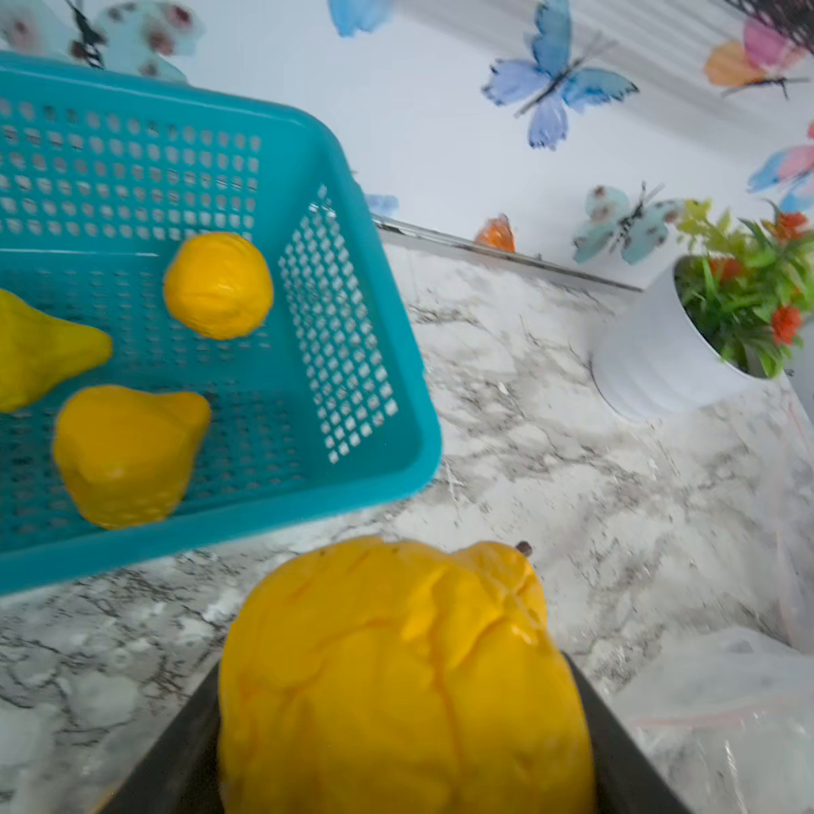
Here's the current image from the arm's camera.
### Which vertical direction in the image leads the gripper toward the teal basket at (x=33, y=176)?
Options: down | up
up

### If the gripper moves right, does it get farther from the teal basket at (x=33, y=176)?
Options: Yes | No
Yes

